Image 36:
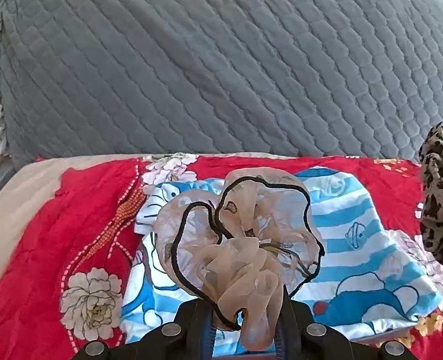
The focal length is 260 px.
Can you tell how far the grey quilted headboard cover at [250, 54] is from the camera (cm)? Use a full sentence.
The grey quilted headboard cover at [250, 54] is at a depth of 49.7cm.

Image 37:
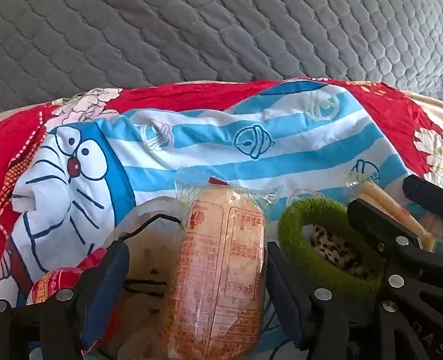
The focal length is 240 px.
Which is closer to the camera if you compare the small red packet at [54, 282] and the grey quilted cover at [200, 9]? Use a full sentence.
Depth-wise, of the small red packet at [54, 282] and the grey quilted cover at [200, 9], the nearer is the small red packet.

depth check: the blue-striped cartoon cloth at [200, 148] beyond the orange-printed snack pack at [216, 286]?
yes

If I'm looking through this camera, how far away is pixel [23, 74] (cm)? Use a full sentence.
Seen from the camera, pixel [23, 74] lies at a depth of 29.9cm.

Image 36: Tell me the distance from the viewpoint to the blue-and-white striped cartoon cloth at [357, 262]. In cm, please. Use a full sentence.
The range from the camera to the blue-and-white striped cartoon cloth at [357, 262] is 28.7cm.

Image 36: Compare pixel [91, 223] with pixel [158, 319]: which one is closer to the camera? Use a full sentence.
Of pixel [91, 223] and pixel [158, 319], the one in front from the camera's view is pixel [158, 319].

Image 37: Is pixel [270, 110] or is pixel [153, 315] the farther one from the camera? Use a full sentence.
Checking pixel [270, 110] against pixel [153, 315], the farther from the camera turns out to be pixel [270, 110].

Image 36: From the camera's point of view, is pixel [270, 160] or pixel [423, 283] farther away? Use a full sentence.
Seen from the camera, of pixel [423, 283] and pixel [270, 160] the further one is pixel [270, 160].

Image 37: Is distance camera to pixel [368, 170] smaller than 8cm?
no

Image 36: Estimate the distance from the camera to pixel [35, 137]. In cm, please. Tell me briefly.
The distance between the lens and pixel [35, 137] is 53.4cm.

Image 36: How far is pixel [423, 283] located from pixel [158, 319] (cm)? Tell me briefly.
Measured in 3D, the distance from pixel [423, 283] to pixel [158, 319] is 28.3cm.

